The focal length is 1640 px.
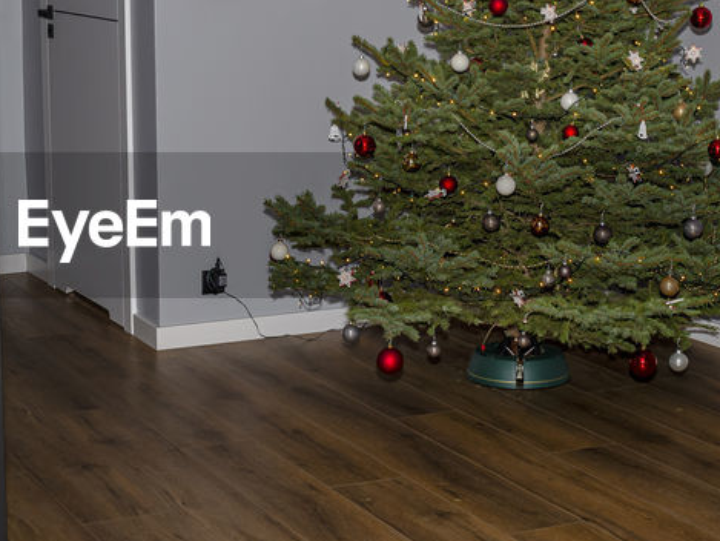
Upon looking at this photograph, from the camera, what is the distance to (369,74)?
510 centimetres

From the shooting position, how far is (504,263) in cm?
474

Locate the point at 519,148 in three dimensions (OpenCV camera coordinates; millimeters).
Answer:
(436, -335, 4529)

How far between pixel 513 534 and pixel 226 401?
1321 millimetres

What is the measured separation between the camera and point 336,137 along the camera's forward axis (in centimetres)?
563

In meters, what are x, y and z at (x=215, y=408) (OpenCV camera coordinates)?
(-0.43, 0.41, 4.88)

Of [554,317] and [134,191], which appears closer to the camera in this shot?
[554,317]

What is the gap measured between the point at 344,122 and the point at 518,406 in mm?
995

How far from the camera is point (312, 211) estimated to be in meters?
5.21

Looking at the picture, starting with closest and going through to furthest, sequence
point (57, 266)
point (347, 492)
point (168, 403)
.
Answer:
point (347, 492), point (168, 403), point (57, 266)

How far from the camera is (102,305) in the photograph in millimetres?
6028

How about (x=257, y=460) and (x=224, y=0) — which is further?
(x=224, y=0)

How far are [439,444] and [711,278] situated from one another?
90 centimetres

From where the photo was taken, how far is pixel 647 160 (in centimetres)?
466

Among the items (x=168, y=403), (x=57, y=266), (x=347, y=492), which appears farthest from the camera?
(x=57, y=266)

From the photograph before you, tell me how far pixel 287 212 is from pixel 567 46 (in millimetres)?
1121

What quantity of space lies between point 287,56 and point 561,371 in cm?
144

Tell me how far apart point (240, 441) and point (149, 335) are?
1.15 meters

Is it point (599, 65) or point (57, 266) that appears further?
point (57, 266)

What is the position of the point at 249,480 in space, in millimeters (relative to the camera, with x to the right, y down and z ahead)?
(-285, 539, 4238)

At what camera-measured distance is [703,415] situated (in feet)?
15.9

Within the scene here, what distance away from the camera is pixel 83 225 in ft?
20.0

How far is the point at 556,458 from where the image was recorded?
442 centimetres
